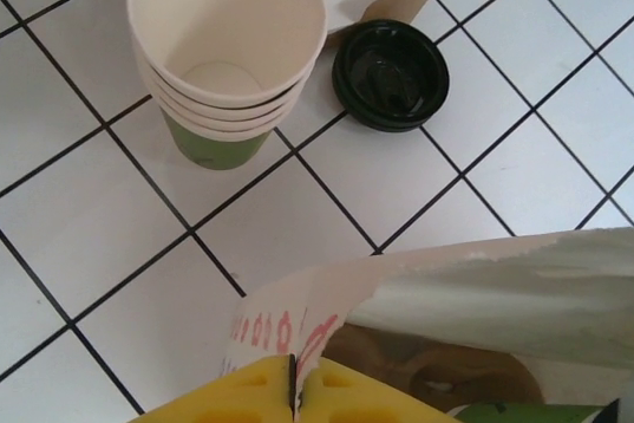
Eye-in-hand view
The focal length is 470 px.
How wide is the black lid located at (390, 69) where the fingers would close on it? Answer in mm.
87 mm
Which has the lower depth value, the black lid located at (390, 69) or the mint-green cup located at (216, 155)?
the mint-green cup
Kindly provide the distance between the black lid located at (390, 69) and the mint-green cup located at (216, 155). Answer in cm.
17.1 cm
